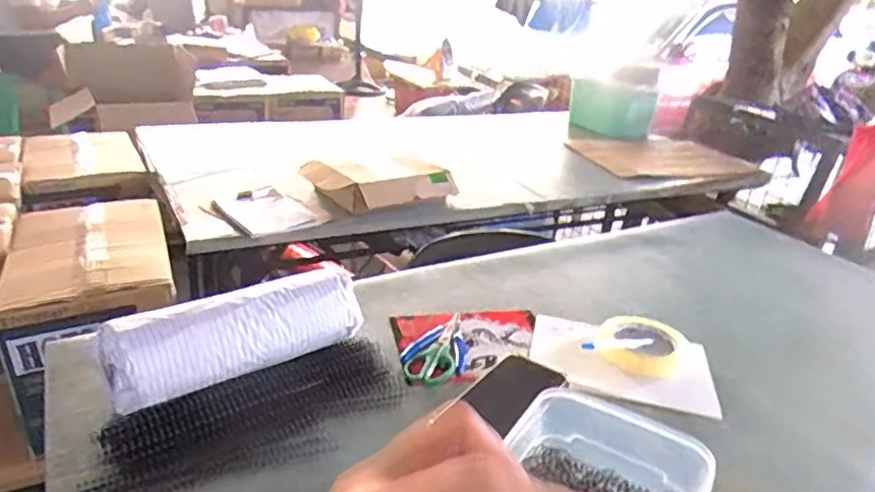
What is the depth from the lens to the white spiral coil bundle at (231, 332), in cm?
65.7
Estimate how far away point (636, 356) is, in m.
0.763
